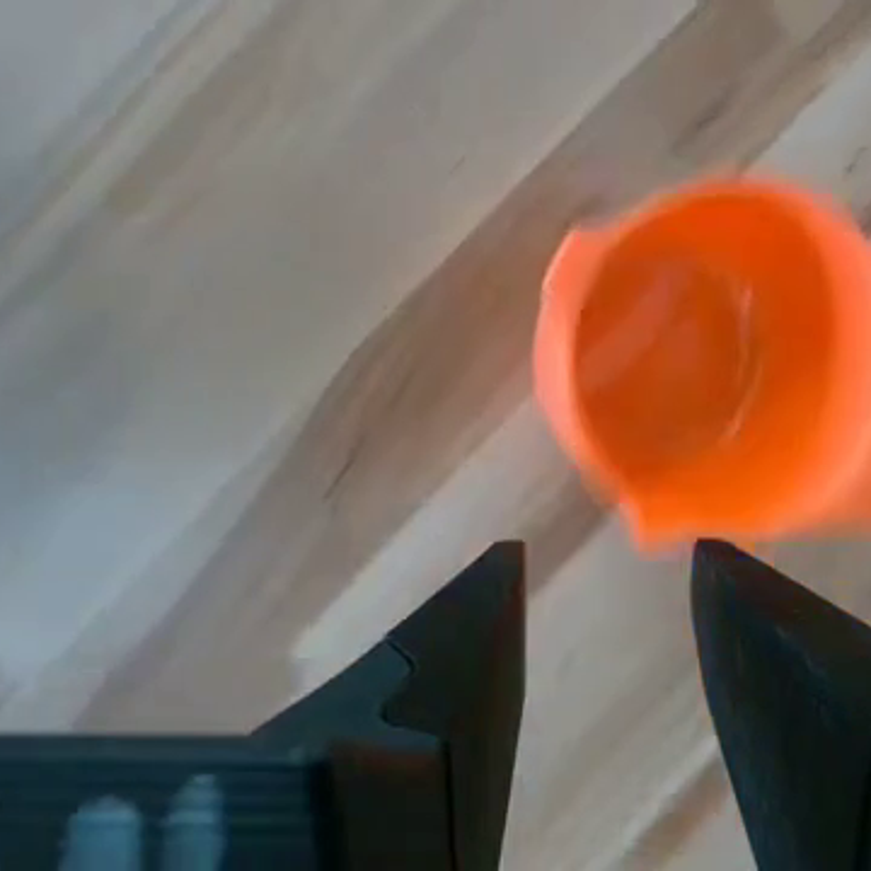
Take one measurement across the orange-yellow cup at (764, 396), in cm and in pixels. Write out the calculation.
True span ≈ 8.3 cm
Opposite edges: (762, 537), (768, 182)
Span in the image = sqrt((768 - 762)^2 + (537 - 182)^2) = 355 px
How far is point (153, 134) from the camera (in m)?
0.192
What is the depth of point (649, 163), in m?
0.223
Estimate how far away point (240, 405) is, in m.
0.208
